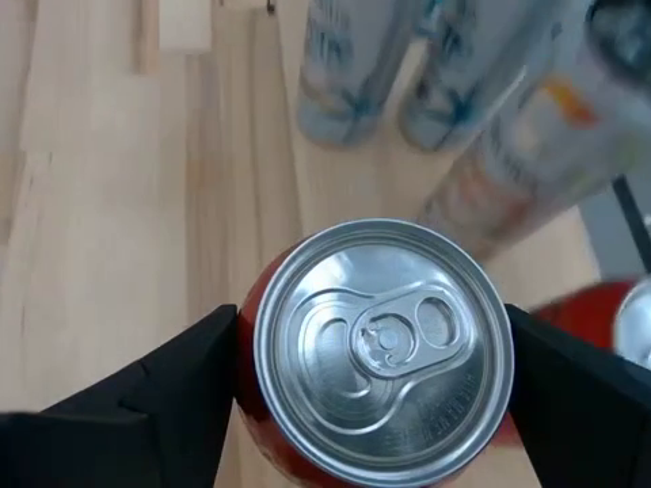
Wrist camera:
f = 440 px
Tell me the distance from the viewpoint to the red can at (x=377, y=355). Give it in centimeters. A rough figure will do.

9 cm

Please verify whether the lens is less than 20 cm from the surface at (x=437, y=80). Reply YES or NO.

NO

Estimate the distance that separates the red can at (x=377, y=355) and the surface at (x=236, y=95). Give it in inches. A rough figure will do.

12 in

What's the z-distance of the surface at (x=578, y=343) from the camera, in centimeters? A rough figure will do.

8 cm

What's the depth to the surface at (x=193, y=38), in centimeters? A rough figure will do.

37 cm

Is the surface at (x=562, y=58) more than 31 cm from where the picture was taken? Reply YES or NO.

NO

